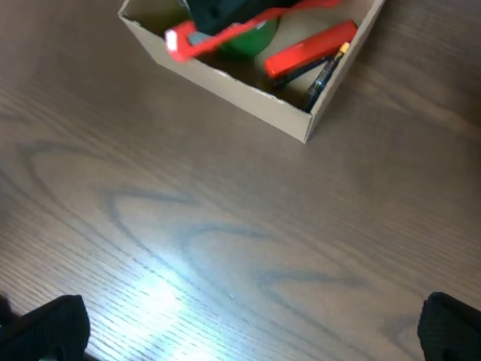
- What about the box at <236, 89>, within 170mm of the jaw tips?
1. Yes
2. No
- 2
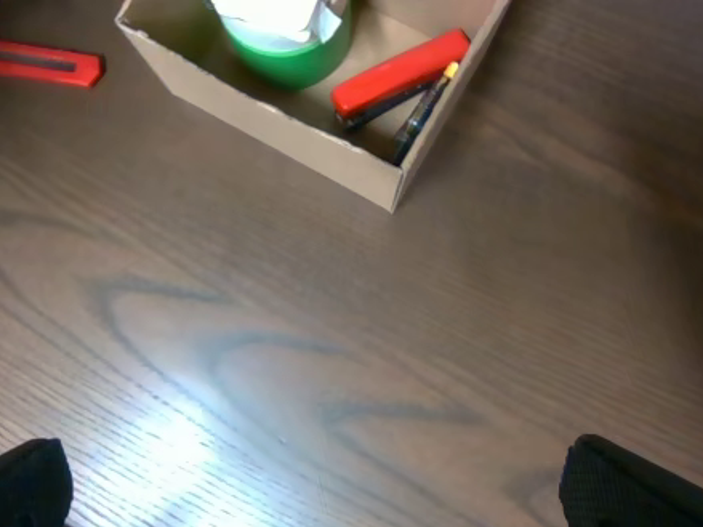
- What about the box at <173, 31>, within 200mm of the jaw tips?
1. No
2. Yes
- 1
